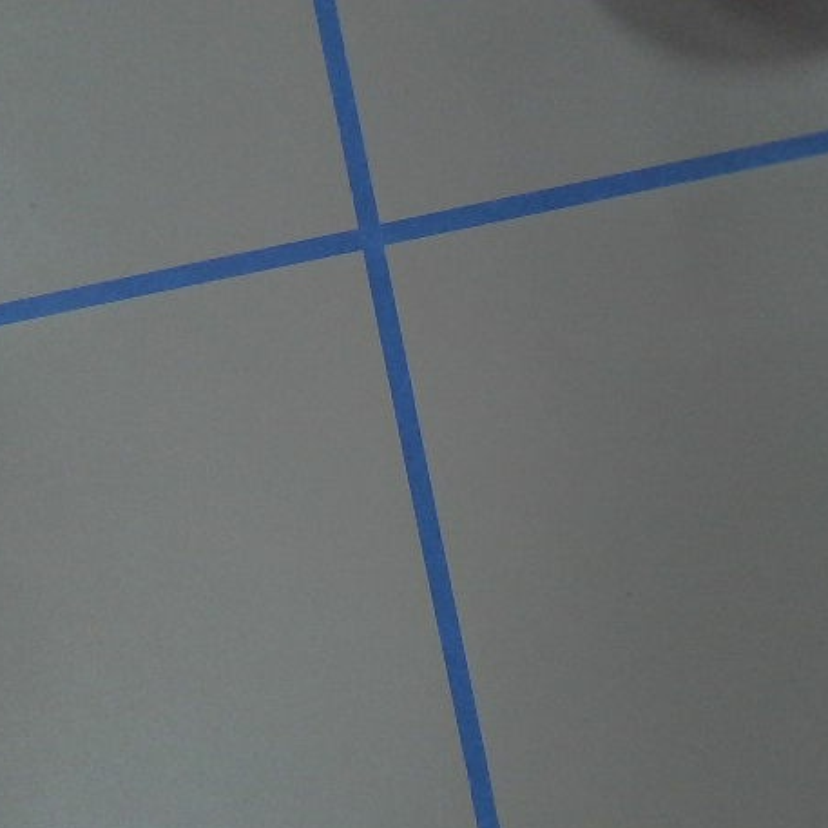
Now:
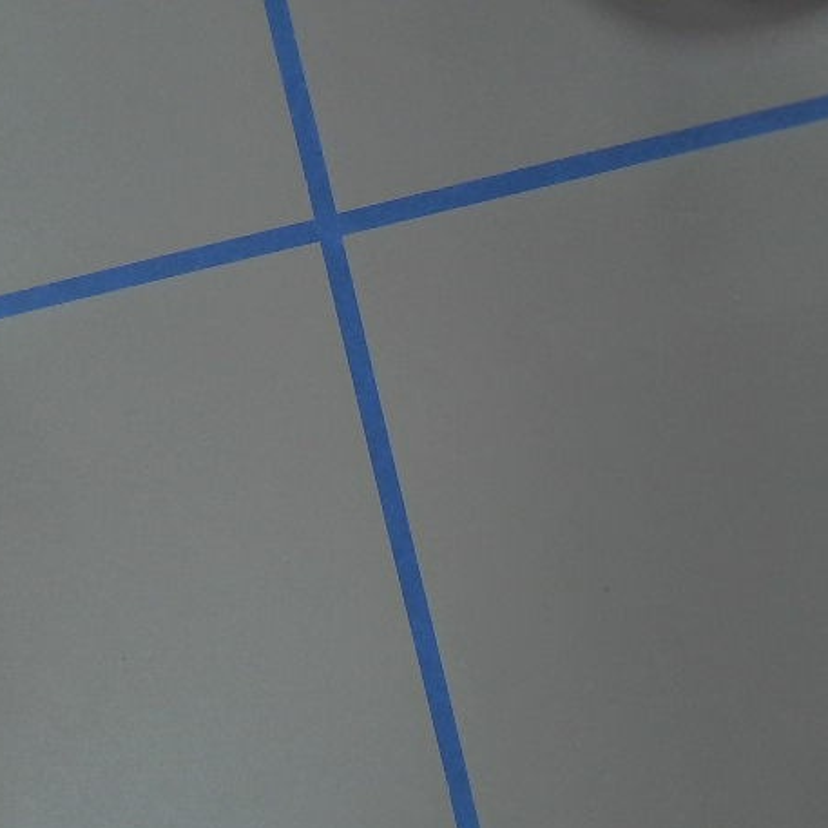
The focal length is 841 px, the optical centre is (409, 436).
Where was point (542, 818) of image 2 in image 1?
[560, 817]
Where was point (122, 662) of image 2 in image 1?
[156, 650]
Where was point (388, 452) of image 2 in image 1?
[422, 454]
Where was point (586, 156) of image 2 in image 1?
[621, 176]
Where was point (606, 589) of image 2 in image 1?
[629, 594]
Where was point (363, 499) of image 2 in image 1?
[396, 499]
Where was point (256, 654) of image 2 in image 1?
[287, 647]
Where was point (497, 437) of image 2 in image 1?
[527, 443]
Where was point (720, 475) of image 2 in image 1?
[743, 487]
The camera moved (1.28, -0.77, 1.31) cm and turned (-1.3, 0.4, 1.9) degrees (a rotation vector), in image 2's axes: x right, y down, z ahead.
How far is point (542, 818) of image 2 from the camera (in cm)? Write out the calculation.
Same point in image 1: (560, 817)
Lens distortion: small
Without the rotation = (560, 817) rotated by (1.3, -0.4, -1.9) degrees = (565, 789)
Parallax in y = 789 - 818 = -29 px
Pixels from centre = 789 - 436 = 353 px
Depth = (focal length × move down - pixels from centre × move ahead) / parallax = (841 × (-0.77) - 353 × 1.31) / (-29) = (-647.57 - 462.43) / (-29) = -1110 / (-29) = 38.3 cm
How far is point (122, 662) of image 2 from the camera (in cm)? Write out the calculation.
Same point in image 1: (156, 650)
Lens distortion: small
Without the rotation = (156, 650) rotated by (1.3, -0.4, -1.9) degrees = (158, 639)
Parallax in x = 158 - 122 = 36 px
Pixels from centre = 158 - 409 = -251 px
Depth = (focal length × move right - pixels from centre × move ahead) / parallax = (841 × 1.28 - (-251) × 1.31) / 36 = (1076.48 - (-328.81)) / 36 = 1405.29 / 36 = 39.0 cm
